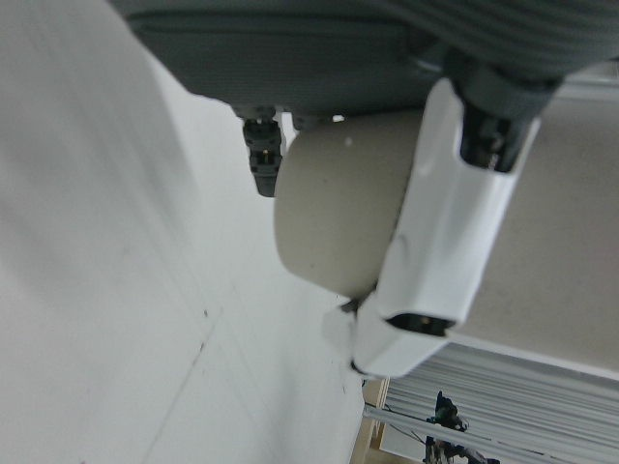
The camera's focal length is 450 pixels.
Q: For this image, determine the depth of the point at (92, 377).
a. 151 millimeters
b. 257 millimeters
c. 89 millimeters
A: b
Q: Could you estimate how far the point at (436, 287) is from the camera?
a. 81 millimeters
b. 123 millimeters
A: a
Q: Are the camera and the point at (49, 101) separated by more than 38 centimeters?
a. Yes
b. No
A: b
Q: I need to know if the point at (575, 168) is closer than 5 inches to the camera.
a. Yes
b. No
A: a
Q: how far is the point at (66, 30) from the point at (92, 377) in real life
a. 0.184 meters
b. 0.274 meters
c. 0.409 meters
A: a
